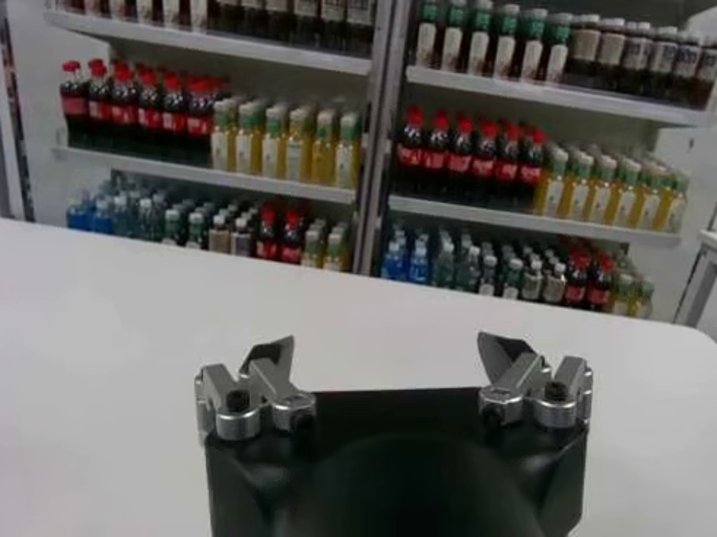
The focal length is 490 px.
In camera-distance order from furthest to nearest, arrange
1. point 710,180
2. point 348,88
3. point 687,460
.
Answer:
point 348,88 > point 710,180 > point 687,460

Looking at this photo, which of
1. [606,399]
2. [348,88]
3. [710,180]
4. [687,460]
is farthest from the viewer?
[348,88]

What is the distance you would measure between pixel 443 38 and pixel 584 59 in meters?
0.393

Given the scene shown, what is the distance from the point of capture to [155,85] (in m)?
1.427

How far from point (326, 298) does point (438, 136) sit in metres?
0.943

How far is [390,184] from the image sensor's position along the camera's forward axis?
1.362 m

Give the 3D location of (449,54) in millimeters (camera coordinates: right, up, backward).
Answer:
(250, 586, -1313)

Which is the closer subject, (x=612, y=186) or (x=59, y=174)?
(x=612, y=186)

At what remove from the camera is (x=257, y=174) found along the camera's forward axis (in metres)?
1.459

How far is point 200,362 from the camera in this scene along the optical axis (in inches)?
17.10

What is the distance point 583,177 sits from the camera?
1.359m

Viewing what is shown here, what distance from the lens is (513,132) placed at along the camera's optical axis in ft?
4.597

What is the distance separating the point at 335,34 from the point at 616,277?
3.614 ft

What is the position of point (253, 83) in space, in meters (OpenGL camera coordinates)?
(-0.351, 0.622, -1.669)

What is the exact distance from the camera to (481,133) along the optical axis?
1380 millimetres

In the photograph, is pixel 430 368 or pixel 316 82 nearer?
pixel 430 368

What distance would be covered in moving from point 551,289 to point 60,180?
5.476 ft

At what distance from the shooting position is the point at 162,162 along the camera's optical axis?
1428 mm

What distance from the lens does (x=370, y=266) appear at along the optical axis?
1.428m

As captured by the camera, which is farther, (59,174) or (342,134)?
(59,174)

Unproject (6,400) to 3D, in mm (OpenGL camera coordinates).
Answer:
(-253, -96, -368)

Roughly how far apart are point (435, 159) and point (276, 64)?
0.652 meters

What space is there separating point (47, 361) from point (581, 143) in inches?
66.03
